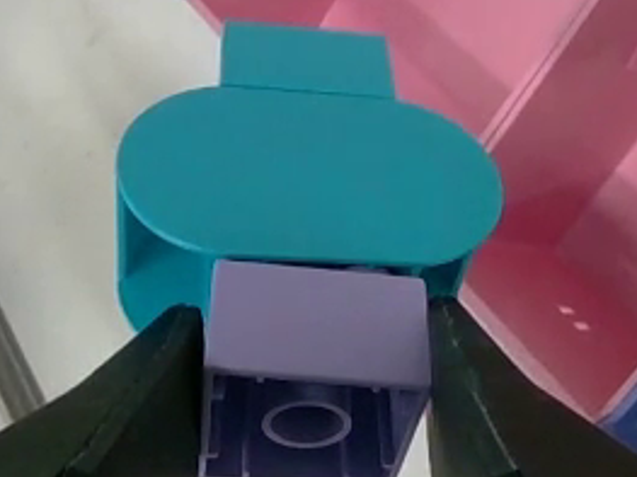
Prompt: Distance of the spot at (432, 119) from the lens in centimeters? No need to be exact.
Response: Roughly 17 centimetres.

Prompt: Check if the spot at (134, 216) is closer to camera than the spot at (575, 231). Return a boolean.
Response: True

Prompt: distance camera the spot at (323, 81)
(Unit: centimeters) No need to be exact.
Response: Around 18 centimetres.

Prompt: Distance between the spot at (575, 299) and the spot at (633, 315) please
(Unit: centimeters) No need to be exact.
Response: They're about 2 centimetres apart.

Prompt: Range to the spot at (575, 299) in centimeters? No need to be exact.
Response: It's 30 centimetres away.

Prompt: Would the spot at (257, 207) be more than 10 centimetres from the camera in this shot? Return a boolean.
Response: True

